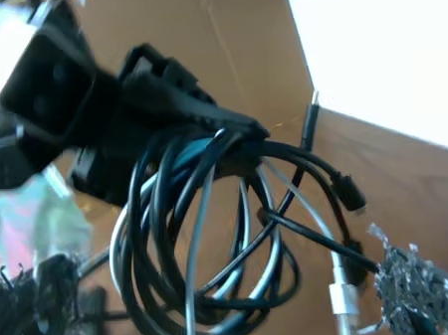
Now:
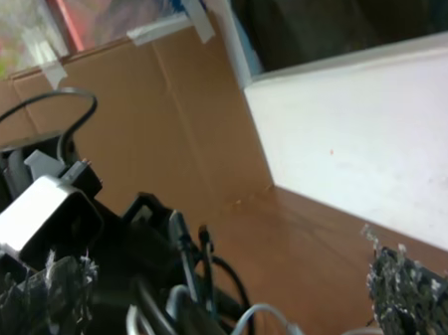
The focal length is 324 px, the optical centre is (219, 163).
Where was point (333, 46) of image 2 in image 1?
out of view
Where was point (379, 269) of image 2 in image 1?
on the gripper
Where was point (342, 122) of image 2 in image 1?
[408, 24]
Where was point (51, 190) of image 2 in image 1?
moved
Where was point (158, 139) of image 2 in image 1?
[194, 57]
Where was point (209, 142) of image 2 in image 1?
[248, 60]
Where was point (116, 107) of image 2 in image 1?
[148, 22]
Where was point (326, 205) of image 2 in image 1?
[377, 126]
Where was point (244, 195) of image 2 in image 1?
[285, 118]
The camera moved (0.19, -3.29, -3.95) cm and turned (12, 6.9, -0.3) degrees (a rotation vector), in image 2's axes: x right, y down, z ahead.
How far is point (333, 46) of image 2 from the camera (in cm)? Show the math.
Same point in image 1: out of view, so can't triangulate
Estimated depth: about 72.7 cm
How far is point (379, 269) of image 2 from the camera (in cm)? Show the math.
Same point in image 1: it moves with the camera, so can't triangulate
Estimated depth: about 8.9 cm
